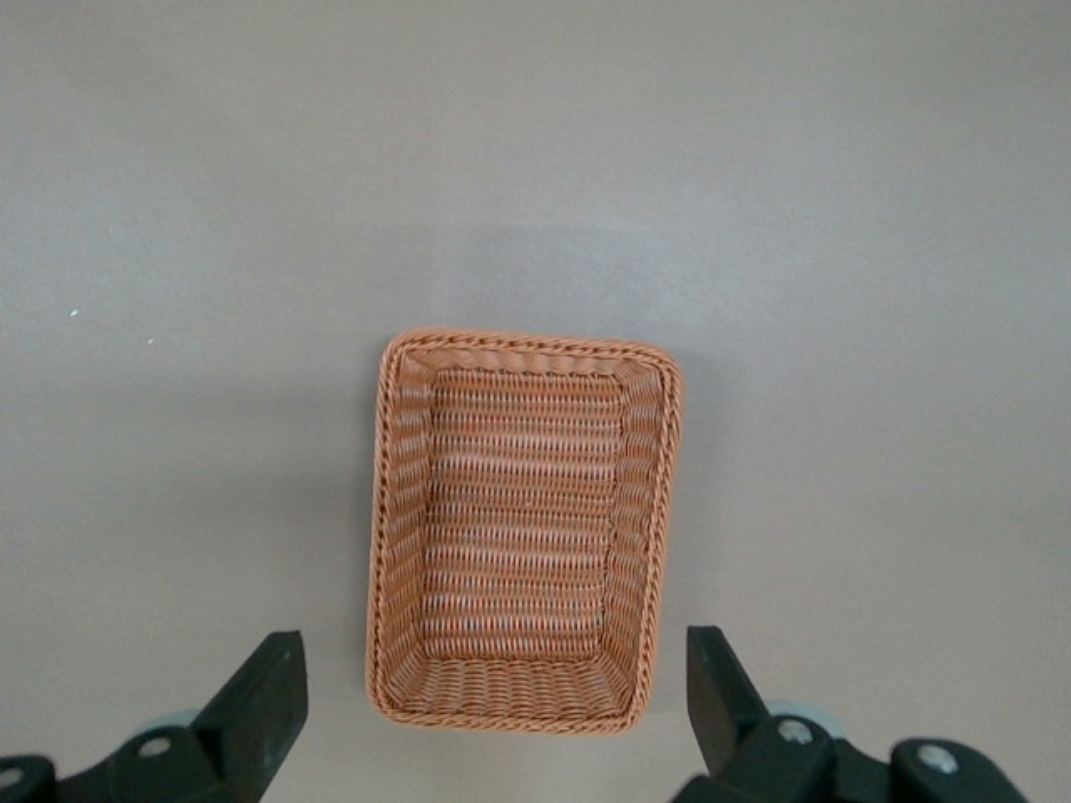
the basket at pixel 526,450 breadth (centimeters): 24
